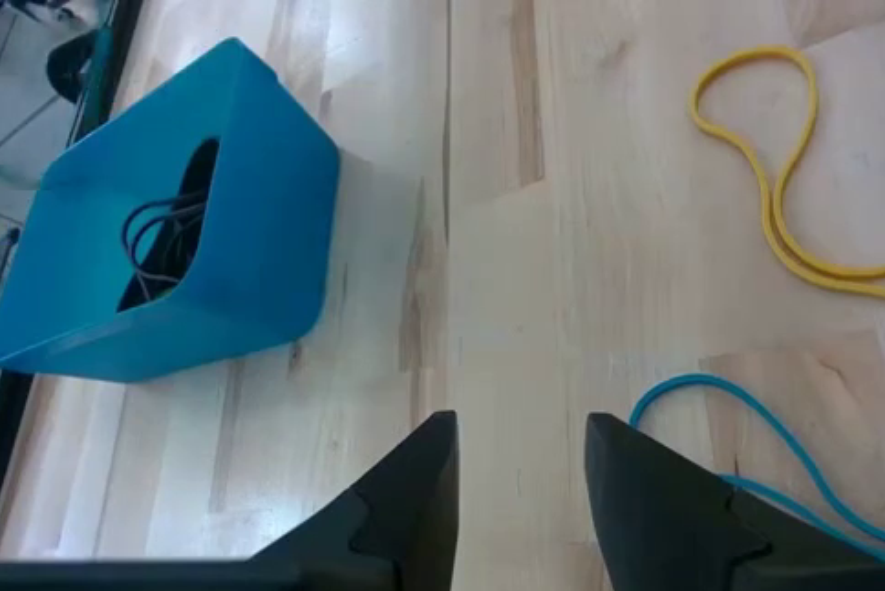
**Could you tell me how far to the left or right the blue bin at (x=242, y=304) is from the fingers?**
10.0 centimeters to the left

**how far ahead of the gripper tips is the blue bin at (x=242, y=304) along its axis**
Approx. 12.5 centimeters

